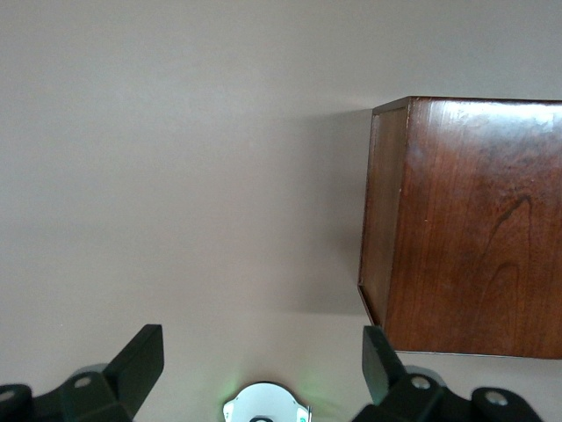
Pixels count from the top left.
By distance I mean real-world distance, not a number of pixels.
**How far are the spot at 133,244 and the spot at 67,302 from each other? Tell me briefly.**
About 20.6 centimetres.

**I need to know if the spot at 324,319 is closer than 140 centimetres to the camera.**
Yes

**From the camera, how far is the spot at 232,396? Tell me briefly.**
Depth: 75.6 centimetres.

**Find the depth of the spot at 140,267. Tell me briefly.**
The depth is 69.6 centimetres.

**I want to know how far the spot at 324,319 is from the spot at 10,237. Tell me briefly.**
It's about 66.9 centimetres.

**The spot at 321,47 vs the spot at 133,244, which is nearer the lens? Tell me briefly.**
The spot at 321,47, I think.

